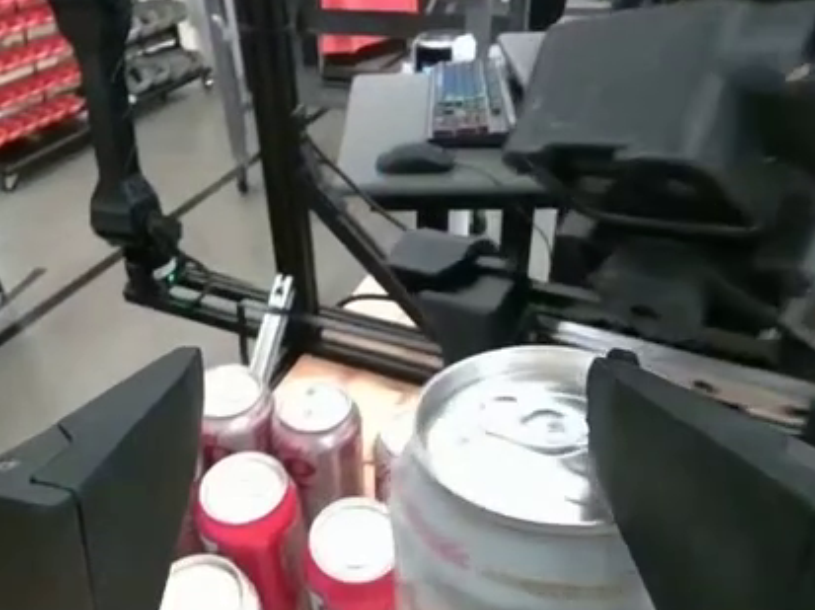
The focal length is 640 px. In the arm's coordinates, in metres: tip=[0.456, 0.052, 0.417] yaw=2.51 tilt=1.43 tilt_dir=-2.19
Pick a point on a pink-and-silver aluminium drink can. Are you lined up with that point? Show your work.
Pink-and-silver aluminium drink can: pixel (318, 445)
Spot straight below the gripper: (408, 484)
Offset right in the image: about -0.042 m
Offset up in the image: about 0.241 m
Image right, in the arm's axes = (cos(yaw), sin(yaw)) = (cos(2.51), sin(2.51)) = (-0.807, 0.590)
Image up, in the arm's axes = (-sin(yaw), cos(yaw)) = (-0.590, -0.807)
Move = offset right * image right + offset up * image up = -0.042 * (-0.807, 0.590) + 0.241 * (-0.590, -0.807) = (-0.108, -0.219) m
Target = tip + move = (0.456, 0.052) + (-0.108, -0.219) = (0.348, -0.167) m
Distance to move = sqrt((-0.108)^2 + (-0.219)^2) = 0.244 m
Lined up (within 0.02 m)? 0.244 >= 0.02, so no
